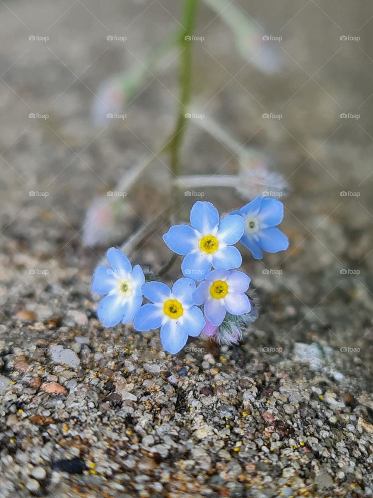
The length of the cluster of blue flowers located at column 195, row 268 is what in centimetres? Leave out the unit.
2.1
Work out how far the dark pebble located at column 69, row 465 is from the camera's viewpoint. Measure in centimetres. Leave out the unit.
7.3
